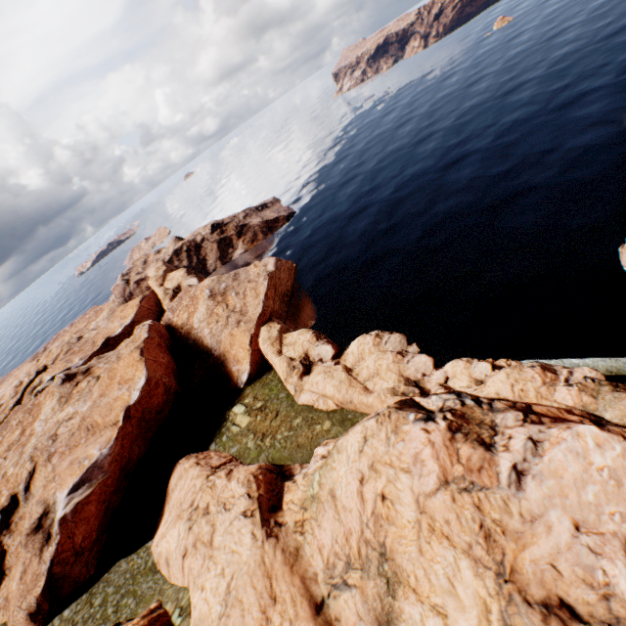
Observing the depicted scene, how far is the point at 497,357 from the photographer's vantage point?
30156 millimetres

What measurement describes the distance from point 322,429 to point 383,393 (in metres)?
7.22

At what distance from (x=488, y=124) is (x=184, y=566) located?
83.8 metres

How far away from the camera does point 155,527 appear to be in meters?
29.2

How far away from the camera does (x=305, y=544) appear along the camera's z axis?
21.1 meters

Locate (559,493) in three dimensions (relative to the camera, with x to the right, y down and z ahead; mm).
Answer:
(12588, 9198, 15953)

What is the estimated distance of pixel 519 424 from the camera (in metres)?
18.9

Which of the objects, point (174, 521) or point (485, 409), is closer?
point (485, 409)

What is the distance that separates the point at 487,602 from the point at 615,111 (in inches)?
2584

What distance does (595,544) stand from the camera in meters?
14.7

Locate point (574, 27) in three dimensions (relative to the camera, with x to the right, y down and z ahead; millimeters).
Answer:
(63897, -69630, 76438)

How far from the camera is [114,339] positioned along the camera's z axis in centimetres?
6319

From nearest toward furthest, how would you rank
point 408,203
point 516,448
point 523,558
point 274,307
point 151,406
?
point 523,558 < point 516,448 < point 151,406 < point 274,307 < point 408,203

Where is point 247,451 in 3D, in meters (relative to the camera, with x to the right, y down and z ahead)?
(-6.82, 14.51, 32.81)

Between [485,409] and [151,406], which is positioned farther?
[151,406]

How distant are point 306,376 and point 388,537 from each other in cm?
2028

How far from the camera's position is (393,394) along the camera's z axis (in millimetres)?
28703

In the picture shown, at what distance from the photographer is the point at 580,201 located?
38219mm

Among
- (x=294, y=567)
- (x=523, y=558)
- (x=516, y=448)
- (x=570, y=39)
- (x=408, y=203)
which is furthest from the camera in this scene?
(x=570, y=39)

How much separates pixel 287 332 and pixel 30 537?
31768 millimetres

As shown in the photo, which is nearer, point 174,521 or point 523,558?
point 523,558

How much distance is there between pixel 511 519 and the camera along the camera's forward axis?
16.2 meters

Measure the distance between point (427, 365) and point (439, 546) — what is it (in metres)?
16.7
